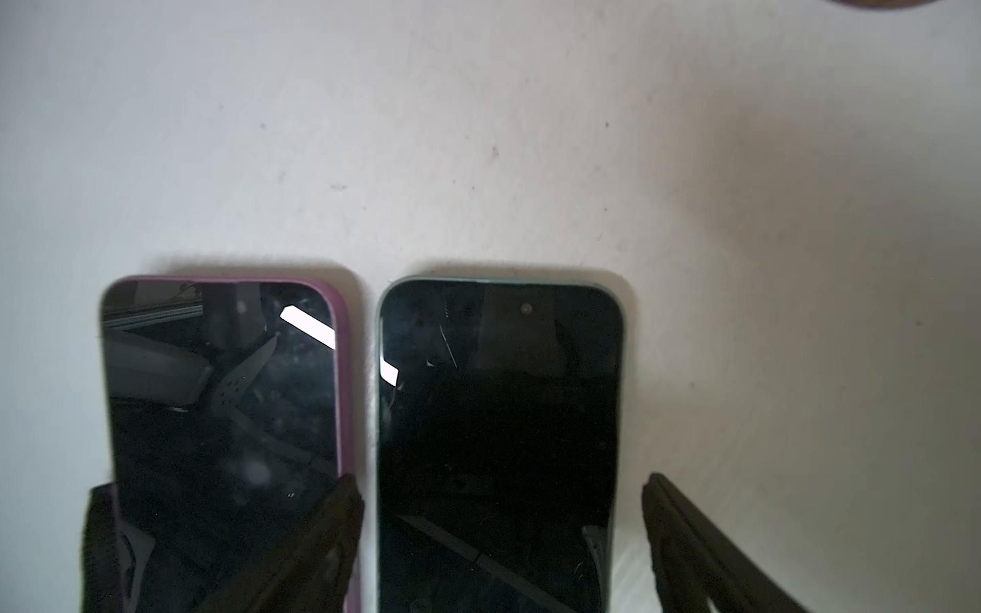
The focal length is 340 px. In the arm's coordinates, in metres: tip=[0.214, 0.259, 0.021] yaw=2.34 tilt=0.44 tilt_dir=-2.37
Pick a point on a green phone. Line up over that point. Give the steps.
Green phone: pixel (499, 424)
Going straight down, the gripper lands at: (499, 478)
Error right in the picture ≈ 0.000 m
Error up in the picture ≈ 0.016 m
Picture right, in the arm's axes = (cos(yaw), sin(yaw)) = (cos(2.34), sin(2.34)) = (-0.696, 0.718)
Picture up, in the arm's axes = (-sin(yaw), cos(yaw)) = (-0.718, -0.696)
Move = error right × picture right + error up × picture up = 0.000 × (-0.696, 0.718) + 0.016 × (-0.718, -0.696) = (-0.011, -0.011) m
Goal = tip + move = (0.214, 0.259) + (-0.011, -0.011) = (0.203, 0.248) m
Length of the move = √((-0.011)² + (-0.011)²) = 0.016 m
Lined up to begin with (within 0.02 m)? 0.016 < 0.02, so yes
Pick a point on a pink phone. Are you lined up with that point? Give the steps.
Pink phone: pixel (223, 424)
Going straight down, the gripper lands at: (499, 478)
Error right in the picture ≈ -0.084 m
Error up in the picture ≈ 0.016 m
Picture right, in the arm's axes = (cos(yaw), sin(yaw)) = (cos(2.34), sin(2.34)) = (-0.696, 0.718)
Picture up, in the arm's axes = (-sin(yaw), cos(yaw)) = (-0.718, -0.696)
Move = error right × picture right + error up × picture up = -0.084 × (-0.696, 0.718) + 0.016 × (-0.718, -0.696) = (0.047, -0.071) m
Goal = tip + move = (0.214, 0.259) + (0.047, -0.071) = (0.261, 0.188) m
Length of the move = √(0.047² + (-0.071)²) = 0.085 m
Lined up (within 0.02 m)? 0.085 ≥ 0.02, so no
